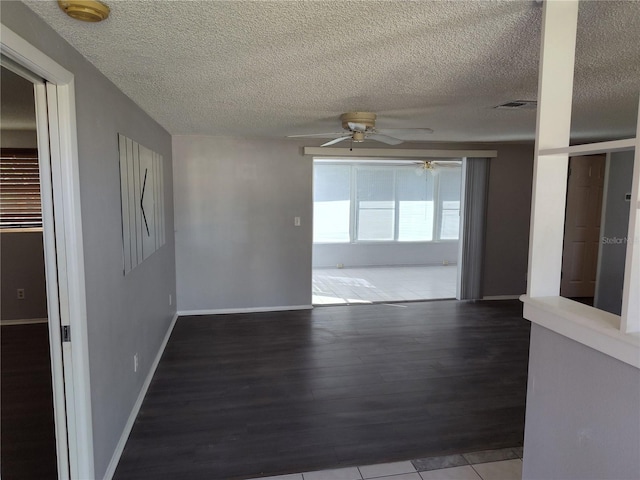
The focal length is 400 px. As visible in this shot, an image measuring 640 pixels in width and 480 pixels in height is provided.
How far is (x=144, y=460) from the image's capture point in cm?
228

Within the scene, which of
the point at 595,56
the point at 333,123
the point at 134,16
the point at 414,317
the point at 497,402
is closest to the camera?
the point at 134,16

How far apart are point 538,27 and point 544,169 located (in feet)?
1.89

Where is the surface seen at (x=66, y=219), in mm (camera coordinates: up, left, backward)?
(85, 1046, -1659)

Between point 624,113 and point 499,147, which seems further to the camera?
point 499,147

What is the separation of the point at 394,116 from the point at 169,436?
9.50 ft

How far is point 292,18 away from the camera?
1449 millimetres

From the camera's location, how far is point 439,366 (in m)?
3.55

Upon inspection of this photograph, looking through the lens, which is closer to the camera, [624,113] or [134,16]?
[134,16]

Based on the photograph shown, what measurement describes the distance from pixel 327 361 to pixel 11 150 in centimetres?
411

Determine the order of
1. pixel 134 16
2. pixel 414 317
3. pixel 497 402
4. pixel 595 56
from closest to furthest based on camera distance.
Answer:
pixel 134 16, pixel 595 56, pixel 497 402, pixel 414 317

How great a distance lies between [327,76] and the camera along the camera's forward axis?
2.20 m

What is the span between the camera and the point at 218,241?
4.98 metres

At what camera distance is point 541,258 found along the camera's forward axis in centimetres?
146

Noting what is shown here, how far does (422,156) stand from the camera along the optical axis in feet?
17.7

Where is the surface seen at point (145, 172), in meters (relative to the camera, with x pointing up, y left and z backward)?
(0.53, 1.37, -3.17)

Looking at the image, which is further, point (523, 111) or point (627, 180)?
point (627, 180)

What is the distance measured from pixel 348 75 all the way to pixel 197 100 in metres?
1.21

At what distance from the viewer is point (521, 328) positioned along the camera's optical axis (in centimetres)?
453

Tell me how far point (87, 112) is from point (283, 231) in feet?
10.9

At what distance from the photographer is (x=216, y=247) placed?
16.4 feet

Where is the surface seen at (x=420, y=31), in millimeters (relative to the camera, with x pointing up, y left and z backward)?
(819, -395, -1579)

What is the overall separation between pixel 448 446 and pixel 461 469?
0.22m
